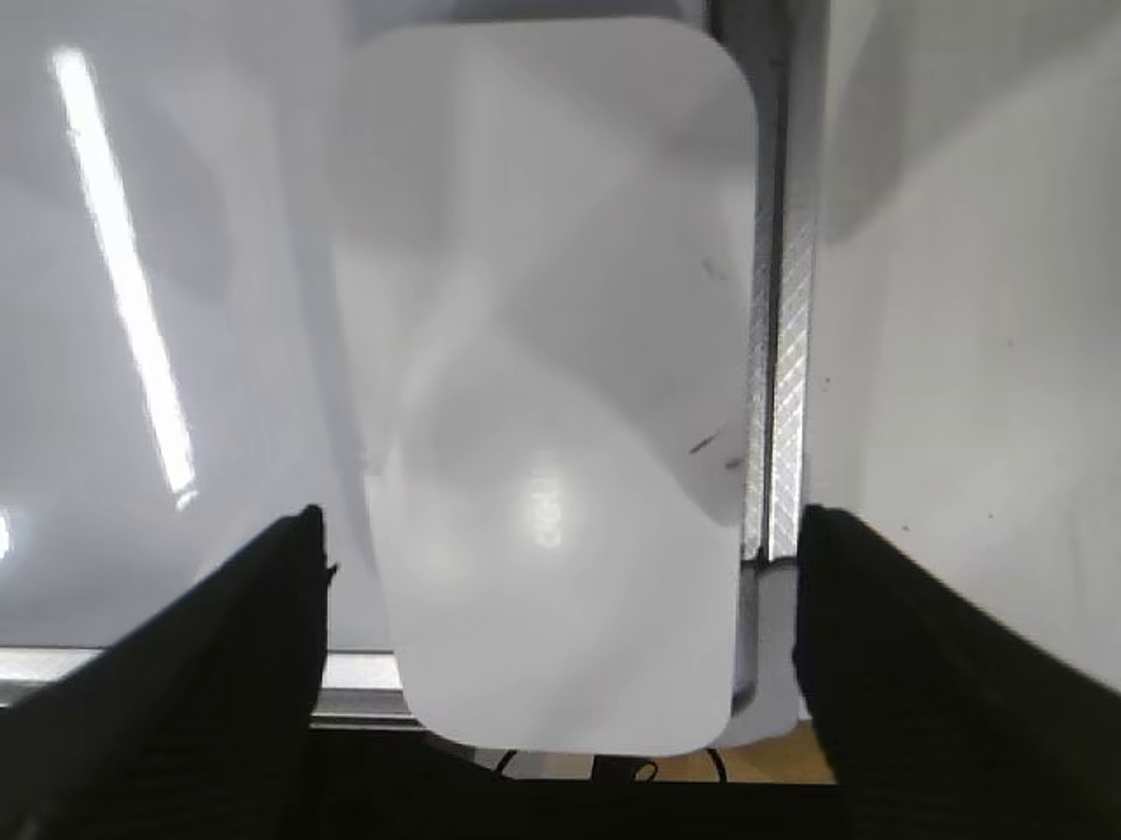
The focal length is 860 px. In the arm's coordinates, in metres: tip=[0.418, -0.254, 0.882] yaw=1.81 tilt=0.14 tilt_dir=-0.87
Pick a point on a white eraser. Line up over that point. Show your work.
White eraser: pixel (550, 385)
Spot straight below the gripper: (566, 500)
Gap right in the image ≈ -0.003 m
Gap up in the image ≈ 0.019 m
Image right, in the arm's axes = (cos(yaw), sin(yaw)) = (cos(1.81), sin(1.81)) = (-0.237, 0.972)
Image up, in the arm's axes = (-sin(yaw), cos(yaw)) = (-0.972, -0.237)
Move = gap right × image right + gap up × image up = -0.003 × (-0.237, 0.972) + 0.019 × (-0.972, -0.237) = (-0.018, -0.007) m
Goal = tip + move = (0.418, -0.254) + (-0.018, -0.007) = (0.400, -0.261) m
Distance to move = √((-0.018)² + (-0.007)²) = 0.019 m
Lined up before the move (within 0.02 m)? 0.019 < 0.02, so yes
